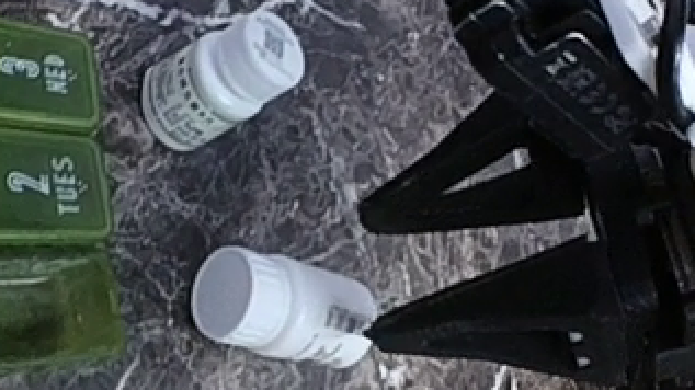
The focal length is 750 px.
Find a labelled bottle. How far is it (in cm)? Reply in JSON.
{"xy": [218, 82], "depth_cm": 21.9}
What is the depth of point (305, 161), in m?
0.303
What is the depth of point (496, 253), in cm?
42.7
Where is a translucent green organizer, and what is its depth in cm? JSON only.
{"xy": [9, 73], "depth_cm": 16.9}
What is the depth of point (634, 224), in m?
0.186
